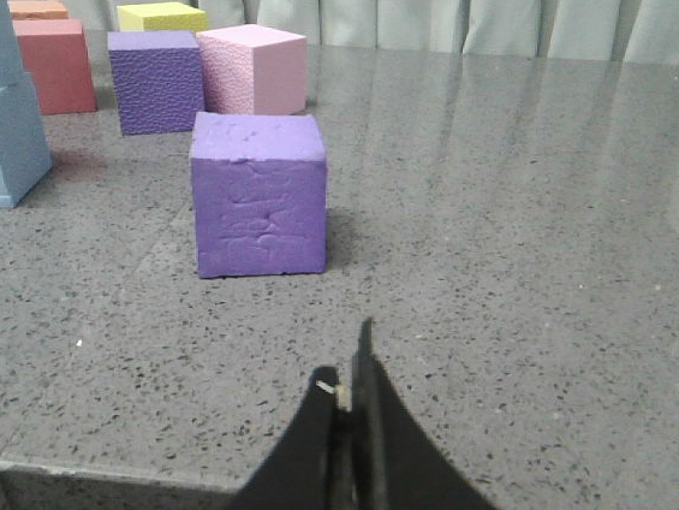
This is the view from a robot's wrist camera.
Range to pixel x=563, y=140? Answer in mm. 458
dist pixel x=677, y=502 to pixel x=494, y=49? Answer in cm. 62.0
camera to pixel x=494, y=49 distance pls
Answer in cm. 70.6
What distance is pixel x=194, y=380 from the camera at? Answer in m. 0.216
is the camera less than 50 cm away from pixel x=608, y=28 No.
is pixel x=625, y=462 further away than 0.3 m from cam No.
